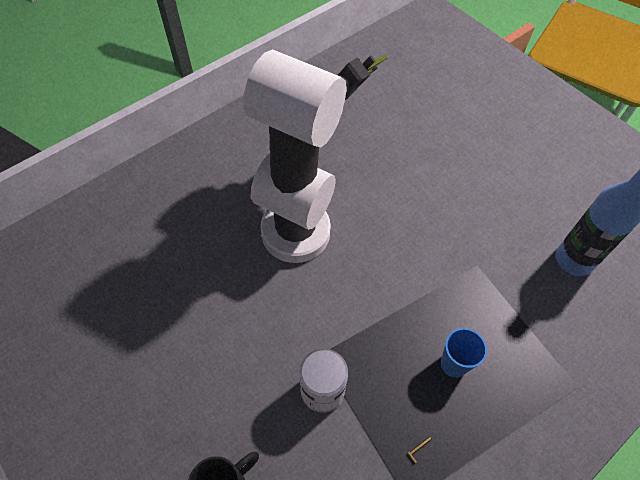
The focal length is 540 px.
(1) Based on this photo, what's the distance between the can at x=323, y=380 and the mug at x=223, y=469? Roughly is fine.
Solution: 219 millimeters
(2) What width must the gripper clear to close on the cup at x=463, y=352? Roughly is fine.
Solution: 77 millimeters
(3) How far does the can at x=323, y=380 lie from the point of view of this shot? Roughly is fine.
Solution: 813 millimeters
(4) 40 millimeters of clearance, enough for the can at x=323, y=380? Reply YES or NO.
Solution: NO
